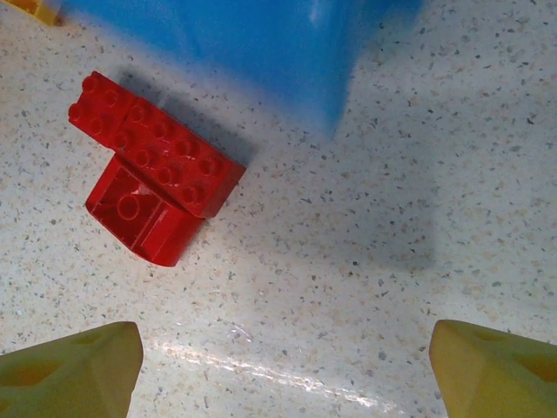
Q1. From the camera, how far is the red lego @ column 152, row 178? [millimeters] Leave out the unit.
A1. 169

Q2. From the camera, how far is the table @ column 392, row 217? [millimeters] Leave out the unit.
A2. 158

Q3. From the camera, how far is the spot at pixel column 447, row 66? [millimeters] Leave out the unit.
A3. 153

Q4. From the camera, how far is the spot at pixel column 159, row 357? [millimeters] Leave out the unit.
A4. 186

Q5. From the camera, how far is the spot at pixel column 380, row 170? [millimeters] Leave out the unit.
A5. 160

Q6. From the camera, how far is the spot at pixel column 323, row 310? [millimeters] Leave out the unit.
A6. 164

